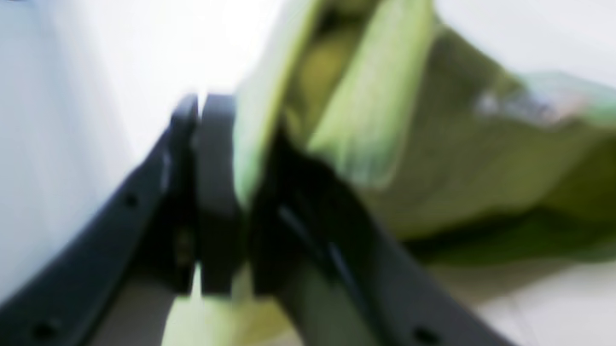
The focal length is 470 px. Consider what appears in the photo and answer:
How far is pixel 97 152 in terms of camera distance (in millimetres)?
796

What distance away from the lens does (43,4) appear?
929mm

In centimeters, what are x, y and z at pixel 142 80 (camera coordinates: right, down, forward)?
(-24.3, -13.6, 65.7)

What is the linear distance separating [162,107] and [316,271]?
0.591 m

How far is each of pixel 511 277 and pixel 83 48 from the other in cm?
77.6

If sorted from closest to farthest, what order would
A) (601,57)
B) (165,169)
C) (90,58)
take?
(165,169), (601,57), (90,58)

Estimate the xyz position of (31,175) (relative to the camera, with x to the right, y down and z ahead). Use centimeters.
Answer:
(-47.8, 0.6, 74.4)

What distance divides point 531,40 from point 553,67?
2.1 cm

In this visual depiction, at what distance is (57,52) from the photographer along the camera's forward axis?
2.843ft

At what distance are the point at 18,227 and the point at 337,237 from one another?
79.0 centimetres

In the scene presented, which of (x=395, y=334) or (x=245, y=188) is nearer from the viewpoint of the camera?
(x=395, y=334)

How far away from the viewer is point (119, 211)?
0.078 meters

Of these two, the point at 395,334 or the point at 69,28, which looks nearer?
the point at 395,334

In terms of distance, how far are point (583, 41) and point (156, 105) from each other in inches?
19.85

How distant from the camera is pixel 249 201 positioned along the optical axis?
0.301 ft

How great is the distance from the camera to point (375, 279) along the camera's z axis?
0.231 ft

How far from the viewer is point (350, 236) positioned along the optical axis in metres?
0.079

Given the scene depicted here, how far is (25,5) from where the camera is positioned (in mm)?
864

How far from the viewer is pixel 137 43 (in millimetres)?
654

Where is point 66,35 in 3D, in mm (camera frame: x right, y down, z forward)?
(-471, -270, 850)

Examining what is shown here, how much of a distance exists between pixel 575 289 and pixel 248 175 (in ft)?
0.922

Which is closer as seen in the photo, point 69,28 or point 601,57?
point 601,57

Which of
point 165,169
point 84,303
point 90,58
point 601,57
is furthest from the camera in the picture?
point 90,58
